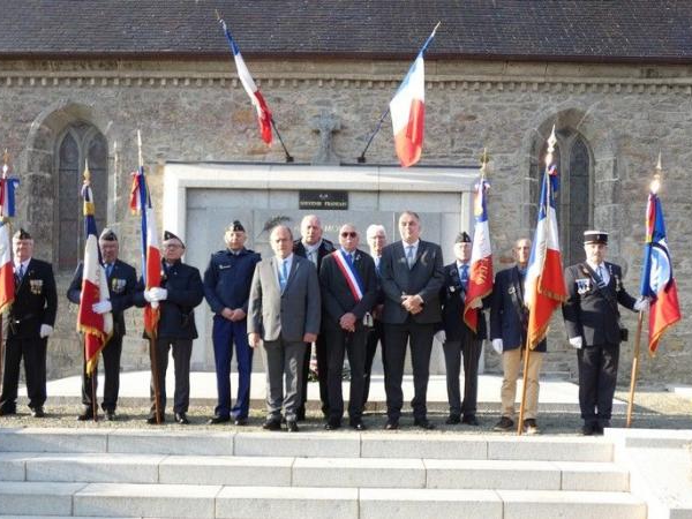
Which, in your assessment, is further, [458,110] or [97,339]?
[458,110]

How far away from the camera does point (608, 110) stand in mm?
13889

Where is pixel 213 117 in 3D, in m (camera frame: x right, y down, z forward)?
(-2.30, -2.48, 13.78)

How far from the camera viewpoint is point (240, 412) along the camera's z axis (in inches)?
312

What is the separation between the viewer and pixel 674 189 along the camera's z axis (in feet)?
45.2

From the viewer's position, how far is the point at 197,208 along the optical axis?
1253cm

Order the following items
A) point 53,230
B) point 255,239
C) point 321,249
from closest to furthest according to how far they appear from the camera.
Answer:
point 321,249, point 255,239, point 53,230

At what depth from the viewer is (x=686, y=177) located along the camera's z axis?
13785mm

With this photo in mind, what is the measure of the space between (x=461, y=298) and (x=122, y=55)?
332 inches

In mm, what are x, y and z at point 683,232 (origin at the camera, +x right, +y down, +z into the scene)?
(5868, -471, 13731)

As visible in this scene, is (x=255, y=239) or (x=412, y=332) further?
(x=255, y=239)

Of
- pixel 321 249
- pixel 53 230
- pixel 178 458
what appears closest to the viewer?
pixel 178 458

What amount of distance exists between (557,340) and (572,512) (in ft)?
25.0

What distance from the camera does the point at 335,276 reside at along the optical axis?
304 inches

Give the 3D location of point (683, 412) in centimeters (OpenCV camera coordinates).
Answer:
(404, 183, 946)

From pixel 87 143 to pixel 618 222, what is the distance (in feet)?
31.8

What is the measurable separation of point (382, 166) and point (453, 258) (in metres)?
1.92

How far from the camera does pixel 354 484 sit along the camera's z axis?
6.65 metres

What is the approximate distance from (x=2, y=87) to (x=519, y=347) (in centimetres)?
1073

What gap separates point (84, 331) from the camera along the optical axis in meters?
7.91

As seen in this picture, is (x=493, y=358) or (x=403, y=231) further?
(x=493, y=358)

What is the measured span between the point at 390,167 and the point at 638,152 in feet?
14.9

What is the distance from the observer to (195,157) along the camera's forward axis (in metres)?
13.7
